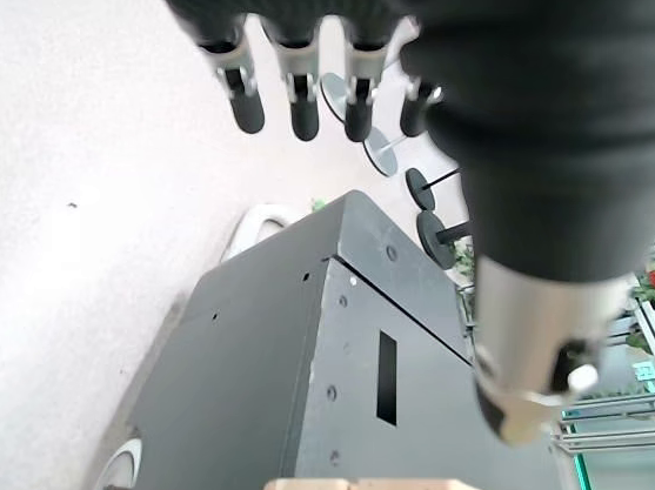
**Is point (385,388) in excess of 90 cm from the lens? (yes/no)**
No

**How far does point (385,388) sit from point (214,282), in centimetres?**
35.1 cm

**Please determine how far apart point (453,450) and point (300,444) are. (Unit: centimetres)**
24.1 cm

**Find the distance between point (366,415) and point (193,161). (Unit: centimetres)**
71.6 cm

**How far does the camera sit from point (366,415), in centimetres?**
34.0 cm

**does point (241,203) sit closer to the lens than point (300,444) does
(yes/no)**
No

